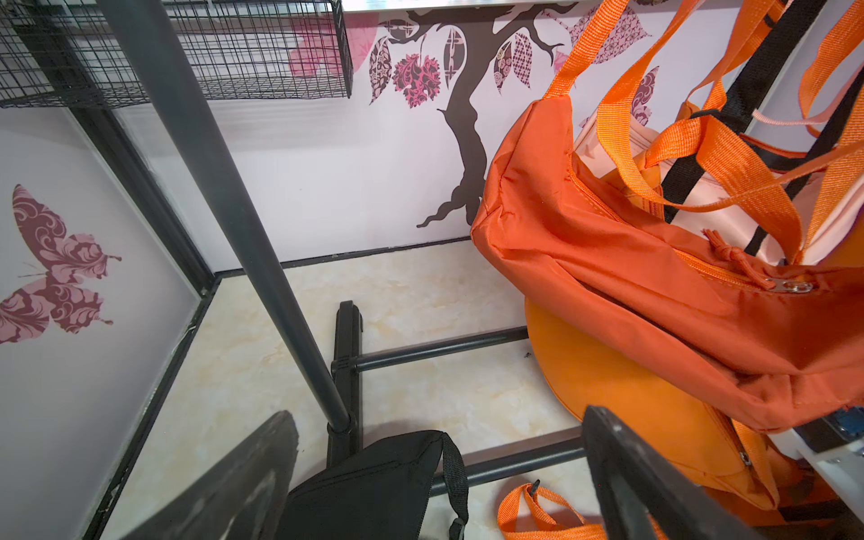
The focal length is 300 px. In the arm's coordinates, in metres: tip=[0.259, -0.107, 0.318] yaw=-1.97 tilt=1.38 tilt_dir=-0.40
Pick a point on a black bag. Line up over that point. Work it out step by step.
Black bag: pixel (364, 497)
Where the gripper would land: below the picture
Offset right in the picture ≈ -0.077 m
Offset up in the picture ≈ 0.057 m
Picture right, in the arm's axes = (cos(yaw), sin(yaw)) = (cos(-1.97), sin(-1.97)) = (-0.389, -0.921)
Picture up, in the arm's axes = (-sin(yaw), cos(yaw)) = (0.921, -0.389)
Move = offset right × picture right + offset up × picture up = -0.077 × (-0.389, -0.921) + 0.057 × (0.921, -0.389) = (0.082, 0.049) m
Target = tip + move = (0.259, -0.107) + (0.082, 0.049) = (0.341, -0.058) m
Distance to move = √(0.082² + 0.049²) = 0.096 m
Lined up already (within 0.02 m)? 0.096 ≥ 0.02, so no
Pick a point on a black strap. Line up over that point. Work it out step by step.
Black strap: pixel (787, 34)
Where the gripper would land: below the picture
Offset right in the picture ≈ 0.265 m
Offset up in the picture ≈ 0.224 m
Picture right, in the arm's axes = (cos(yaw), sin(yaw)) = (cos(-1.97), sin(-1.97)) = (-0.389, -0.921)
Picture up, in the arm's axes = (-sin(yaw), cos(yaw)) = (0.921, -0.389)
Move = offset right × picture right + offset up × picture up = 0.265 × (-0.389, -0.921) + 0.224 × (0.921, -0.389) = (0.103, -0.331) m
Target = tip + move = (0.259, -0.107) + (0.103, -0.331) = (0.362, -0.438) m
Distance to move = √(0.103² + (-0.331)²) = 0.347 m
Lined up already (within 0.02 m)? 0.347 ≥ 0.02, so no
